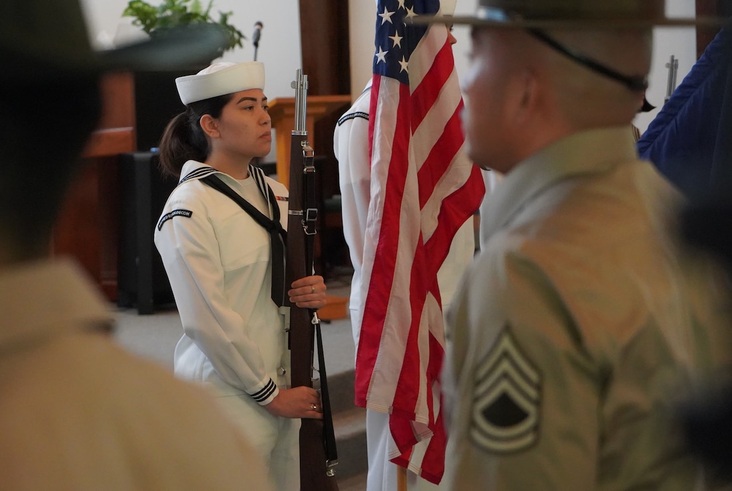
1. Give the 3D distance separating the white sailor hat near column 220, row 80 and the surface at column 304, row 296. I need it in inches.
25.0 in
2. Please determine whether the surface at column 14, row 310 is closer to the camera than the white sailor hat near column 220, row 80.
yes
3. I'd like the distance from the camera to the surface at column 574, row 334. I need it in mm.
2251 mm
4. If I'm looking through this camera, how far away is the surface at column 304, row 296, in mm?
3361 mm
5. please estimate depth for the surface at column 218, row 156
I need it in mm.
3449 mm
